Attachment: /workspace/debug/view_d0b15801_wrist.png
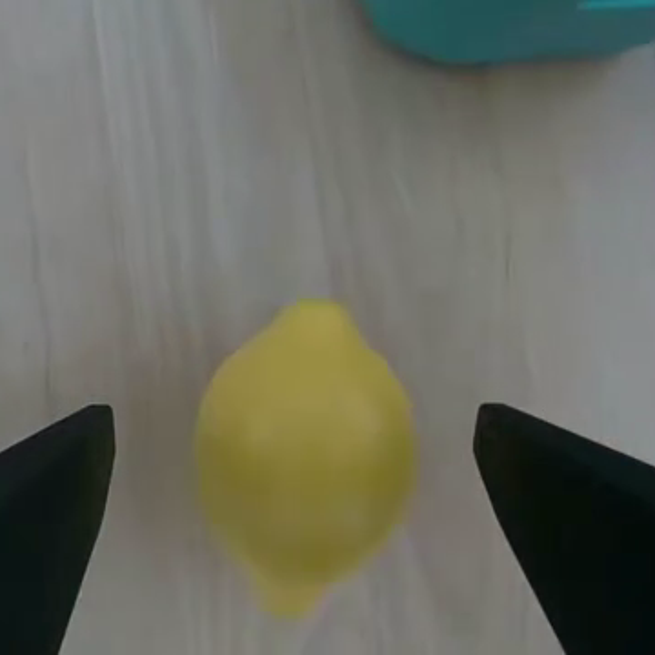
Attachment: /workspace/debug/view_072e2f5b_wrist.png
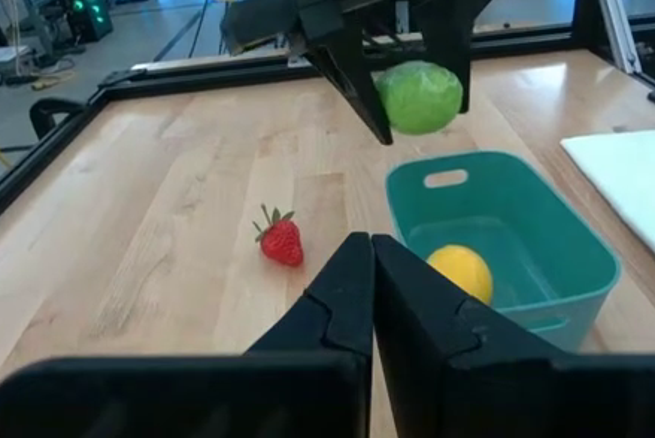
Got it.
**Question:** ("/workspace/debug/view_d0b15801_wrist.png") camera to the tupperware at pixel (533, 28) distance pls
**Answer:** 4.6 inches

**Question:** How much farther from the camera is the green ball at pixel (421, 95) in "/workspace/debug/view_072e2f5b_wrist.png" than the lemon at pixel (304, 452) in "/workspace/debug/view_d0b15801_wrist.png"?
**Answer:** 6.5 inches

